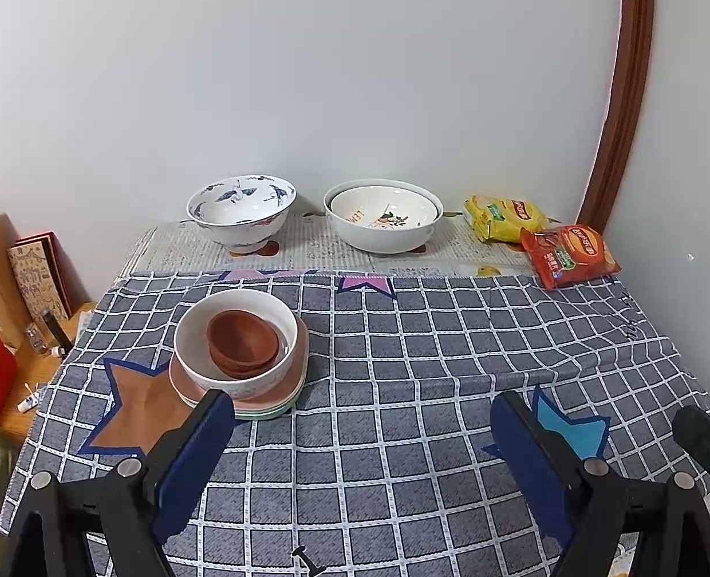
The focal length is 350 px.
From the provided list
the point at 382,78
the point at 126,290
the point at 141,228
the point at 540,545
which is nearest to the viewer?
the point at 540,545

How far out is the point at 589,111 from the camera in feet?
1.893

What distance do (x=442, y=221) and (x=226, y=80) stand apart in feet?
1.573

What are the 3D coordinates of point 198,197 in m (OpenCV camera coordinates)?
(-0.265, -0.155, 0.542)

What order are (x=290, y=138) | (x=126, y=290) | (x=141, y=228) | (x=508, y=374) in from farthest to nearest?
(x=141, y=228) > (x=290, y=138) > (x=126, y=290) > (x=508, y=374)

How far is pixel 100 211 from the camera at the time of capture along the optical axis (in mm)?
590

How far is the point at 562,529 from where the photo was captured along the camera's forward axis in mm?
57

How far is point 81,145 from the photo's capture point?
49.8 cm

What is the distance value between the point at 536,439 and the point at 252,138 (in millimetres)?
624

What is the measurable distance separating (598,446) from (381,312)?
31.8cm

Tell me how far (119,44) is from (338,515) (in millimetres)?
762

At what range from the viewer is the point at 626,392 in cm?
34.4

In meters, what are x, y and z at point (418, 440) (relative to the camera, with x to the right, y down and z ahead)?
(0.061, 0.147, 0.317)

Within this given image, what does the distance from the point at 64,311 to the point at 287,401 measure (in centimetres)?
71.3

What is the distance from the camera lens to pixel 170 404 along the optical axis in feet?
1.042

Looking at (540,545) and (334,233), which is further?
(334,233)

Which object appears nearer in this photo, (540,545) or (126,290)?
(540,545)

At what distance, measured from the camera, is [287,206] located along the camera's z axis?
509mm

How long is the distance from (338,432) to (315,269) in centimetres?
25.1

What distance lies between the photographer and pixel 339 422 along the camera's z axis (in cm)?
32.4

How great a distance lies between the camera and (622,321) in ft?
1.442

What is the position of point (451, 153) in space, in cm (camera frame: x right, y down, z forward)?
(18.5, -26.3, 62.9)

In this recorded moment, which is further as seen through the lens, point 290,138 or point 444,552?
point 290,138
